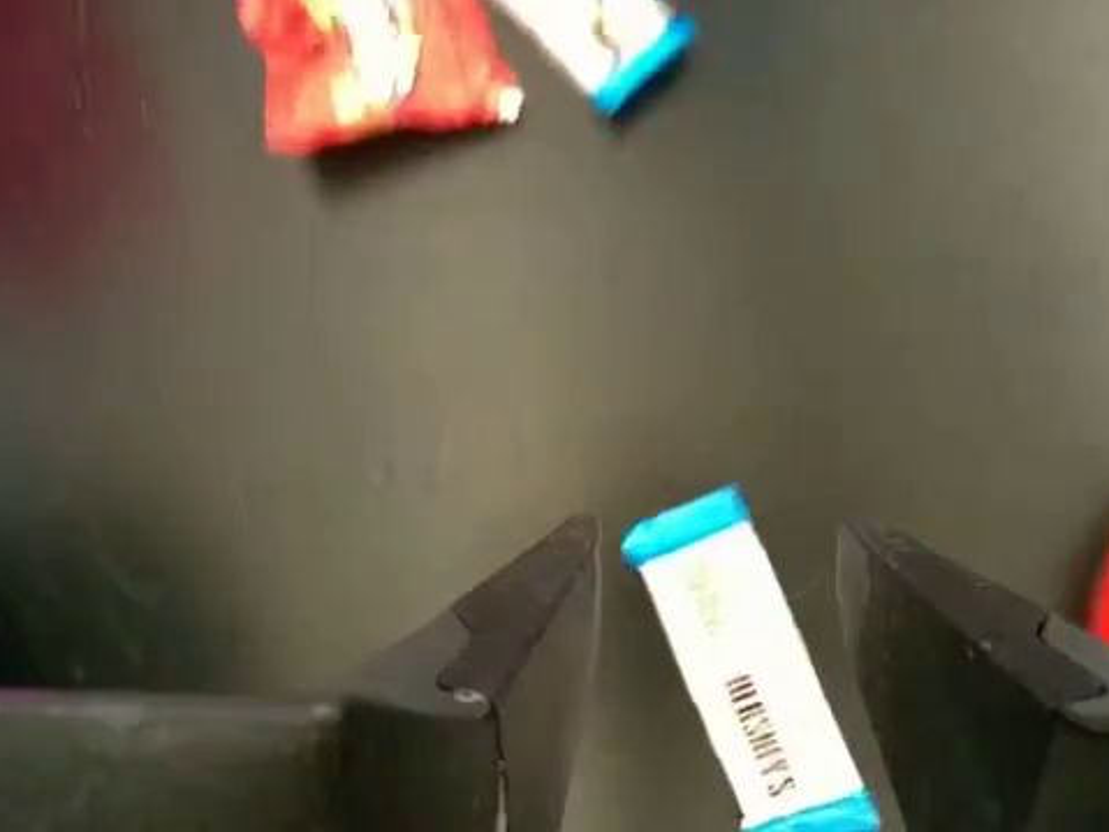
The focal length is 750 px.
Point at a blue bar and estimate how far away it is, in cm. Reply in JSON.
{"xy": [716, 511], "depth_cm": 20.3}
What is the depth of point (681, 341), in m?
0.216
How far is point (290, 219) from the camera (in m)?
0.221
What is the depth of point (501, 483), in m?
0.211
